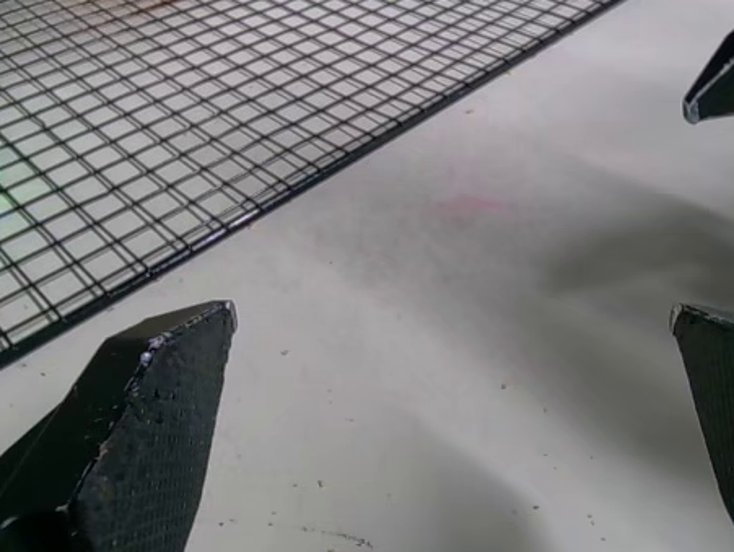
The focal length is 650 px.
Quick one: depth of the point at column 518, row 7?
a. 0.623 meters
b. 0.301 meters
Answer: b
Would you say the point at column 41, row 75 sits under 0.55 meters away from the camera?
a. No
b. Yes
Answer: b
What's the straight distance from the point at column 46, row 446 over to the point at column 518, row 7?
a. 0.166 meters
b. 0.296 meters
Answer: b
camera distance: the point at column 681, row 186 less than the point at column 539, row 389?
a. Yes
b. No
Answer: b
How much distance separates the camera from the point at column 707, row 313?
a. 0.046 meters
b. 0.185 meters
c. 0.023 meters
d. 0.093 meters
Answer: d
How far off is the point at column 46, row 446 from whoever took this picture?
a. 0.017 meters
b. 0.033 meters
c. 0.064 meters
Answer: c
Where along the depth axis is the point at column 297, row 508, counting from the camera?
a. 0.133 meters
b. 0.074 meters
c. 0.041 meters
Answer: a
